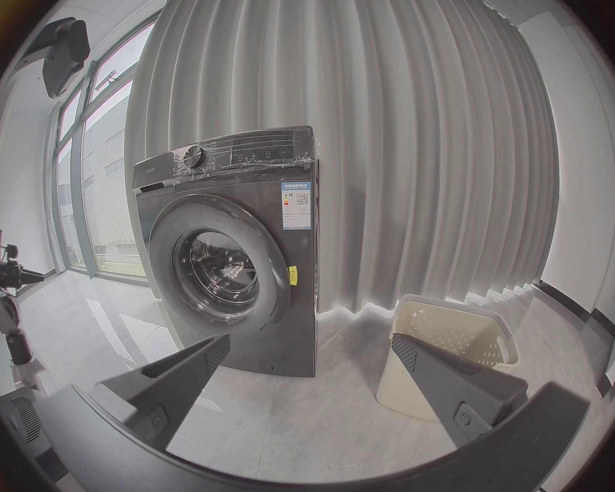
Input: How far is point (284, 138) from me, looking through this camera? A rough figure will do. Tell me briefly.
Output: The z-distance from the camera to point (284, 138) is 35 centimeters.
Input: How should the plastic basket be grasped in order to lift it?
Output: By its upper rim
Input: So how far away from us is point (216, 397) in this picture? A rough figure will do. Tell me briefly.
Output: Point (216, 397) appears at a camera distance of 48 centimeters.
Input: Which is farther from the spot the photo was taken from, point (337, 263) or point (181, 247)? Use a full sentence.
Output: As for point (337, 263) and point (181, 247), the farther away is point (337, 263).
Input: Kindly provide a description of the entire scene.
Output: The scene is a bright indoor space with a glossy, light-coloured floor, a tall pleated curtain and large windows on the left. A dark front-loading appliance bearing an energy label stands near the curtain, with a beige perforated container on the floor to its right. The two dark jaws of a gripper extend into view from the bottom of the image.
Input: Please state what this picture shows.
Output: The picture shows a fisheye view from a gripper of a dark front-loading washing machine and a light-coloured plastic basket in front of a pleated grey curtain.
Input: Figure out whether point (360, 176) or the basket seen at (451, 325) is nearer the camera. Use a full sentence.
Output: When the basket seen at (451, 325) and point (360, 176) are compared by distance to the camera, the closer is the basket seen at (451, 325).
